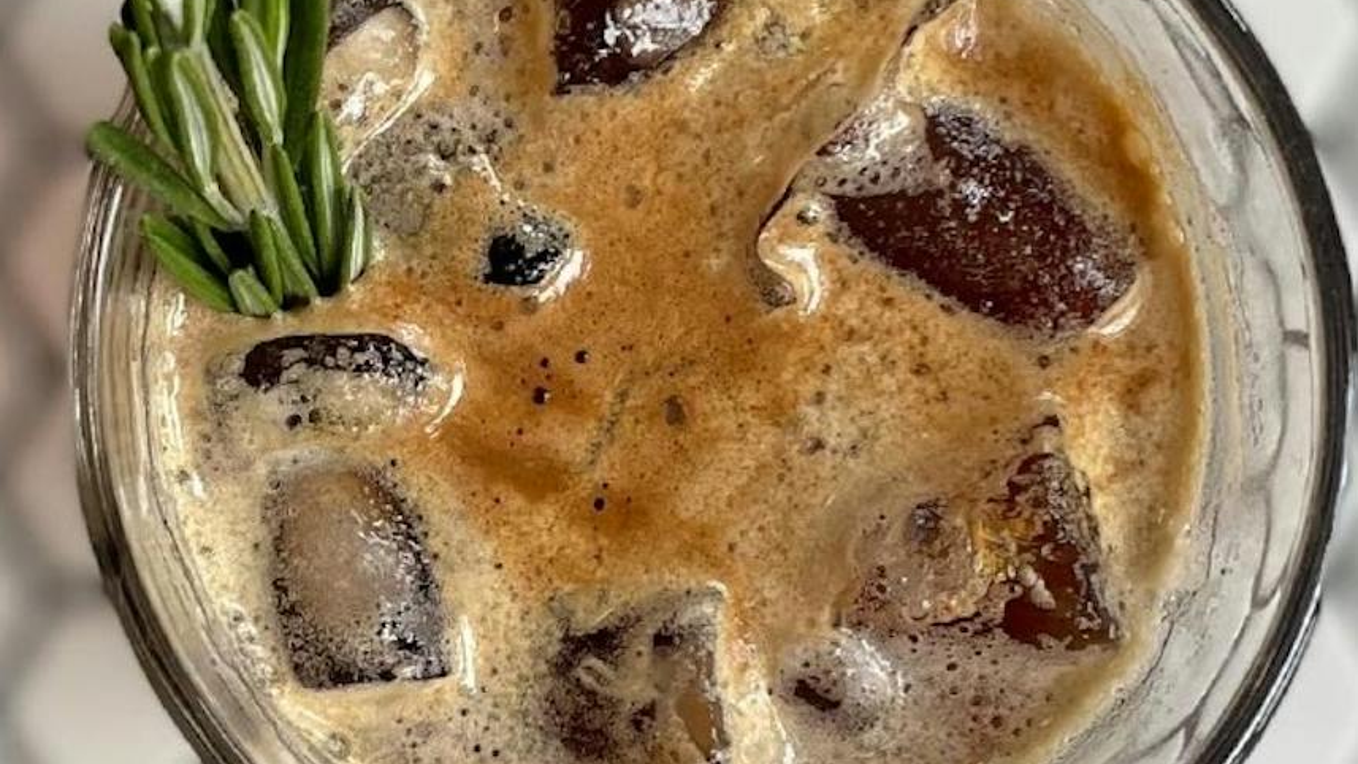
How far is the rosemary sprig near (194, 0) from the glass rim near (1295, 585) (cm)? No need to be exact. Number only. 8
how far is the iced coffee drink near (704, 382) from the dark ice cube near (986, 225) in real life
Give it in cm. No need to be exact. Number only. 2
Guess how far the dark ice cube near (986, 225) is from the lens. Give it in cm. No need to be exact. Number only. 25
